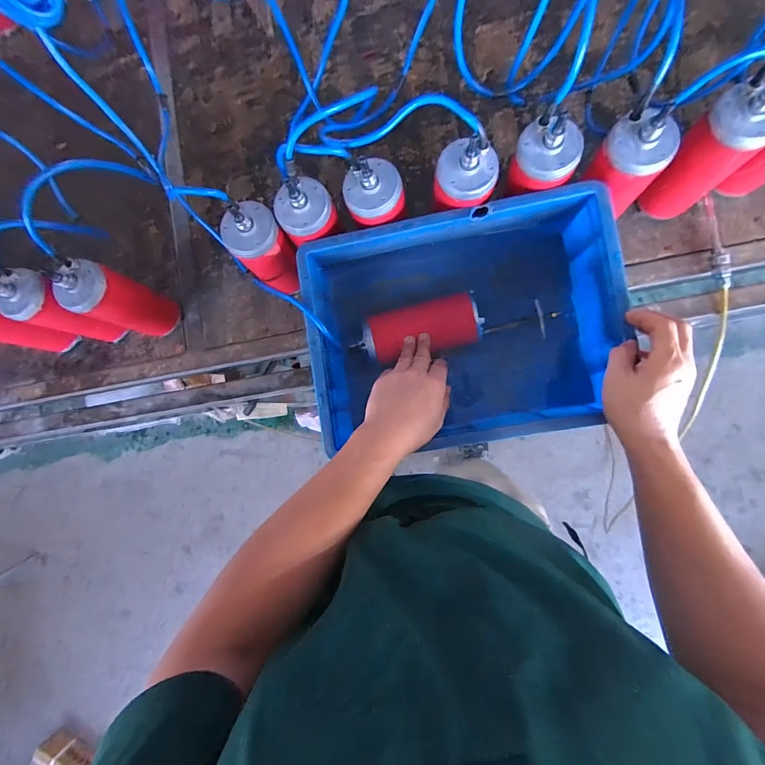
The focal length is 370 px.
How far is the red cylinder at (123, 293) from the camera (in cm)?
58.7
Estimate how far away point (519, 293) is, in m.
0.459
